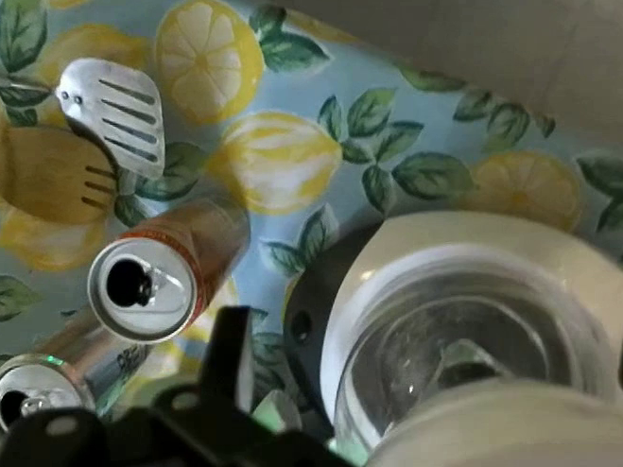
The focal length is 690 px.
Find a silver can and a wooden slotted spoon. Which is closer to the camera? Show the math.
Silver can: pixel (158, 271), depth ~ 33.4 cm
Wooden slotted spoon: pixel (36, 163), depth ~ 48.1 cm
Compare the depths: 33.4 < 48.1
Closer to the camera: silver can
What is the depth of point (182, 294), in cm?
33.5
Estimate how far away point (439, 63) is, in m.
1.161
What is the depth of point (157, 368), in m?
0.506
